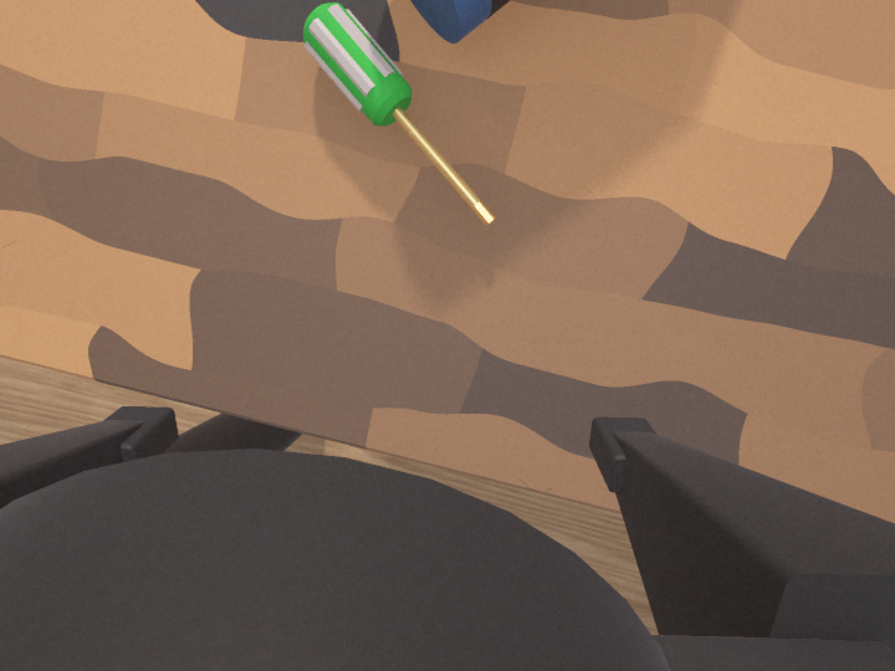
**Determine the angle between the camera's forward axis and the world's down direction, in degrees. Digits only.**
5

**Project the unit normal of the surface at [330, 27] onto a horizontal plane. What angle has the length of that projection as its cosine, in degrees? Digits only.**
82

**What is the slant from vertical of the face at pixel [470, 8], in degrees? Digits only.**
15

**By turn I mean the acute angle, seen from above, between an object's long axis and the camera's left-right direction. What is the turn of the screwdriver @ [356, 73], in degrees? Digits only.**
49

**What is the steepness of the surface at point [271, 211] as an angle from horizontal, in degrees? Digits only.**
0

